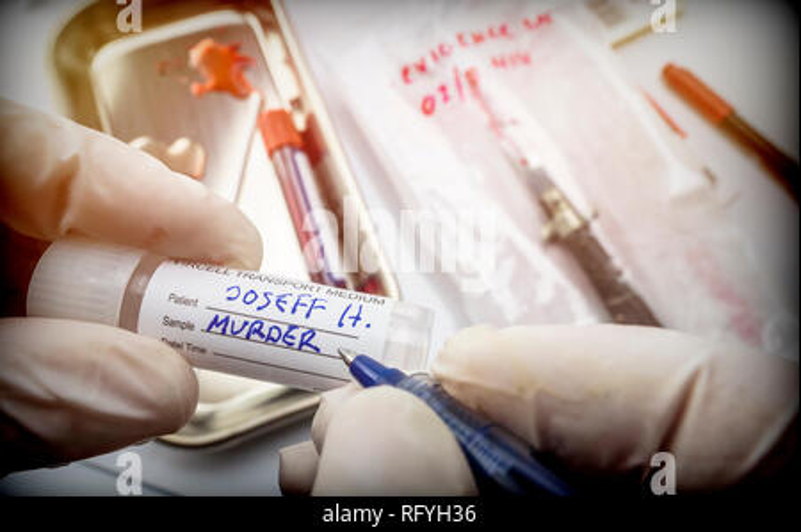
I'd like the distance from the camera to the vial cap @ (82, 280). 121 mm
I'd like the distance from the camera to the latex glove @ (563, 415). 124 mm
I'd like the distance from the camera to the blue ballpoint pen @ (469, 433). 117 mm
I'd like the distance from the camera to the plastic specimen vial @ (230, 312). 120 mm
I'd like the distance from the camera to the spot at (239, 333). 120 mm
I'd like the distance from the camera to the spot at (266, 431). 158 mm
